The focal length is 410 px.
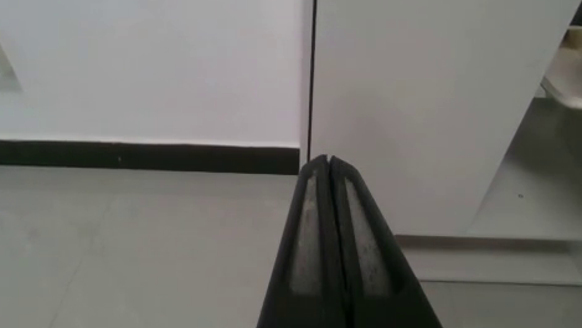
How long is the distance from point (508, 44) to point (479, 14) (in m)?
0.04

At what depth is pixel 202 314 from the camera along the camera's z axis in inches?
23.27

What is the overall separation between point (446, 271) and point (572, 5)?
41.6cm

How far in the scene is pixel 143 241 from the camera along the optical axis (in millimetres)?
685

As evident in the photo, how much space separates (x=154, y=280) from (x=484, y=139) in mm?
514

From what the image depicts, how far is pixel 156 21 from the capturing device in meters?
0.62

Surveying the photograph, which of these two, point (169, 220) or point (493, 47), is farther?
point (169, 220)

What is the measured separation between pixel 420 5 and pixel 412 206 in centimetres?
25.4

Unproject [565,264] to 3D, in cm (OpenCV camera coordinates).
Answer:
(44.0, 16.0, 63.3)

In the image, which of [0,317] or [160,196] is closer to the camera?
[0,317]

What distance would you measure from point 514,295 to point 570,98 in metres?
0.34

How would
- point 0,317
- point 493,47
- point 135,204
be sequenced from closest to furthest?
point 493,47 < point 0,317 < point 135,204

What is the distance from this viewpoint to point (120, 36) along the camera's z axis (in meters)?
0.64

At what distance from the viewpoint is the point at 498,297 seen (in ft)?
2.03

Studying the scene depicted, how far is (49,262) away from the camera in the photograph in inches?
25.76

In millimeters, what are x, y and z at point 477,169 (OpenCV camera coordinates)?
(214, 7, 465)

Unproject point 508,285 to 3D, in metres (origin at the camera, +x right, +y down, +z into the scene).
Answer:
(0.349, 0.194, 0.633)

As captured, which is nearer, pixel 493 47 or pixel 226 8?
pixel 493 47

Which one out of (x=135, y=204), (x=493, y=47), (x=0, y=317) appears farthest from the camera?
(x=135, y=204)

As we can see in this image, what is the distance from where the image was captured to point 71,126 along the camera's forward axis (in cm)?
75.1

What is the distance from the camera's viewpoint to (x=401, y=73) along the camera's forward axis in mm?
380

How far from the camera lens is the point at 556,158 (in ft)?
2.15

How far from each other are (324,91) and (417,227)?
253 mm
